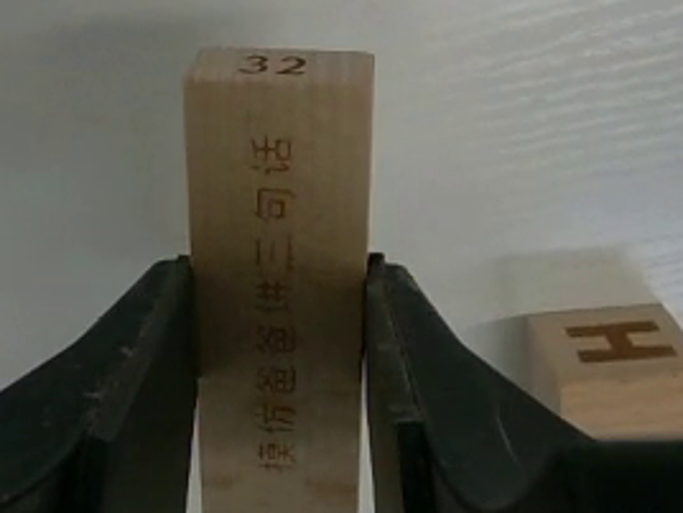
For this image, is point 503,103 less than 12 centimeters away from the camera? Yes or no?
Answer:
No.
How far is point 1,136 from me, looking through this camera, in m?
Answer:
Close to 0.197 meters.
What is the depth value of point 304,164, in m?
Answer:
0.131 meters from the camera.
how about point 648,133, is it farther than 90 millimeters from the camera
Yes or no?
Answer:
Yes.
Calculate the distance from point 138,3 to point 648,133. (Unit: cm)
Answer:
That's roughly 10.4 centimeters.
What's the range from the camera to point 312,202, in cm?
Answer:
About 13.4 centimeters.
